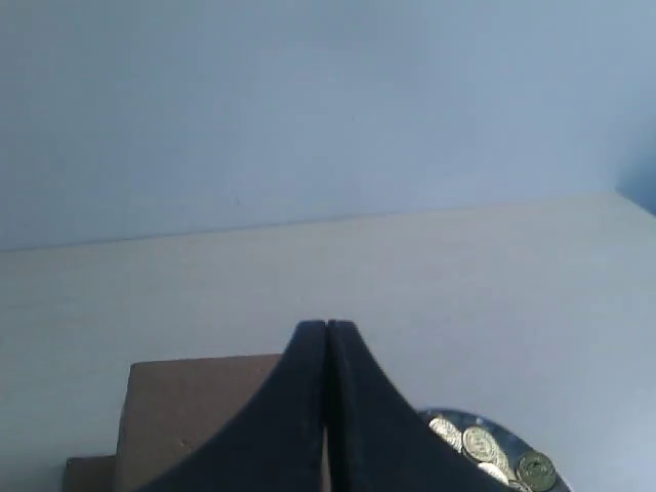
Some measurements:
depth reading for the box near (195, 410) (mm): 350
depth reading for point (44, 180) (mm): 578
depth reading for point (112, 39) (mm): 518
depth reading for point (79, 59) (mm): 518
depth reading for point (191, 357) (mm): 524
